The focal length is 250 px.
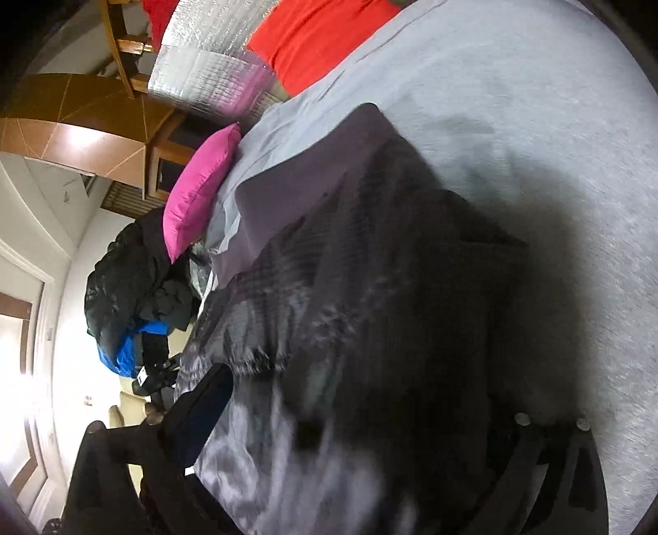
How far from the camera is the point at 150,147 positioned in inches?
27.17

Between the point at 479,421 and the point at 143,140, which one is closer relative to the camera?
the point at 479,421

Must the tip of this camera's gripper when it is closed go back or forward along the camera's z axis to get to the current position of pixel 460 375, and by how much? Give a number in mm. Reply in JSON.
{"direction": "back", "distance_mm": 58}

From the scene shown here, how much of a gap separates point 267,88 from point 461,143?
96.2cm

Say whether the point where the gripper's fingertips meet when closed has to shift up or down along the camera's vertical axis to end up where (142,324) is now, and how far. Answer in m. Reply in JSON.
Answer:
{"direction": "down", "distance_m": 0.093}

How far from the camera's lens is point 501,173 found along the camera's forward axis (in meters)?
0.097

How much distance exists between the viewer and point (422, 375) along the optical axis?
0.242 ft

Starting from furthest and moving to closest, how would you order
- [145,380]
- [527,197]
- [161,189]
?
[161,189], [145,380], [527,197]

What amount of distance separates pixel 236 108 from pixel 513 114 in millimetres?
1070

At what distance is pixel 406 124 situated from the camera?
0.530 feet

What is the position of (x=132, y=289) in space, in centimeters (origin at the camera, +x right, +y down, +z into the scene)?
(-71.0, -0.1, 68.6)

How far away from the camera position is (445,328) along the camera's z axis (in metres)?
0.078

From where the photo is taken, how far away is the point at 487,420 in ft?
0.210

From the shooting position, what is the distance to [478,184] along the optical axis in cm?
10.8

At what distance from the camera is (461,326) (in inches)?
3.03

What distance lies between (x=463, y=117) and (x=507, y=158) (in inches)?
1.99

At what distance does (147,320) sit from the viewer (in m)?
0.751

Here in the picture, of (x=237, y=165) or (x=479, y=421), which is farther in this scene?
(x=237, y=165)

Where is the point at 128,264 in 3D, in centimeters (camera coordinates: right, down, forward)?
(-76.1, -9.4, 70.6)

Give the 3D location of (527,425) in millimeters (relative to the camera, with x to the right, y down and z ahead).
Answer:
(74, 51, 64)

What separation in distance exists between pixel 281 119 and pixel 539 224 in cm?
58.4

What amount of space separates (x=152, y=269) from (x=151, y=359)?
519mm

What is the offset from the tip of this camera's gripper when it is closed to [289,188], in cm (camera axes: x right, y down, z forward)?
(-3.5, -11.5, 5.4)

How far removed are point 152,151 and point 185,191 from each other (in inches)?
18.55

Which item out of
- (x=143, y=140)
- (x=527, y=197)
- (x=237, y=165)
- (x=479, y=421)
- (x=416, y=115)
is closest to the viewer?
(x=479, y=421)

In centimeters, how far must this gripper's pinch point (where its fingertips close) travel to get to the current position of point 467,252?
8.3

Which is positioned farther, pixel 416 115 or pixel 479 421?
pixel 416 115
